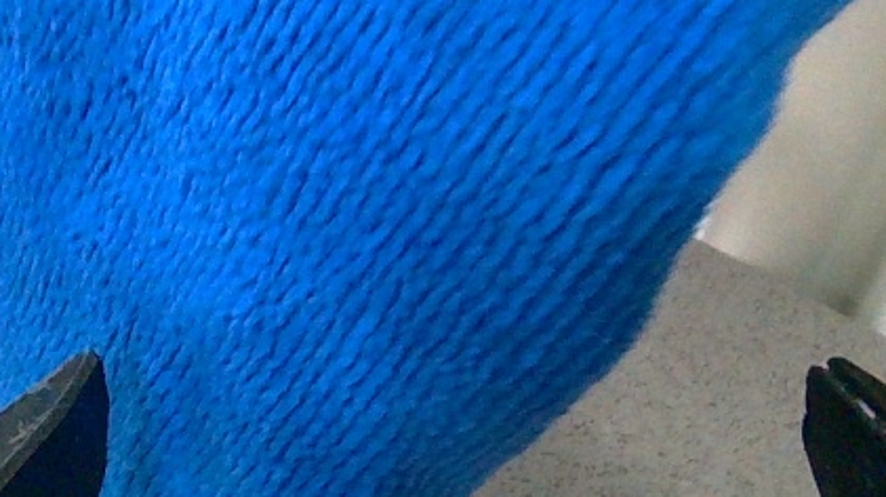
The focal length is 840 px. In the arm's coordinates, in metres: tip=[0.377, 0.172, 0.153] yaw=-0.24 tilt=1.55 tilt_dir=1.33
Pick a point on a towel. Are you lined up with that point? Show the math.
Towel: at (396, 97)
Where the gripper would land if it went straight down: (440, 379)
Gap right in the picture ≈ -0.008 m
Gap up in the picture ≈ 0.003 m
Picture right, in the arm's axes = (cos(yaw), sin(yaw)) = (cos(-0.24), sin(-0.24)) = (0.971, -0.238)
Picture up, in the arm's axes = (-sin(yaw), cos(yaw)) = (0.238, 0.971)
Move = gap right × picture right + gap up × picture up = -0.008 × (0.971, -0.238) + 0.003 × (0.238, 0.971) = (-0.007, 0.005) m
Goal = tip + move = (0.377, 0.172) + (-0.007, 0.005) = (0.370, 0.177) m
Distance to move = √((-0.007)² + 0.005²) = 0.009 m
Lined up (within 0.02 m)? 0.009 < 0.02, so yes
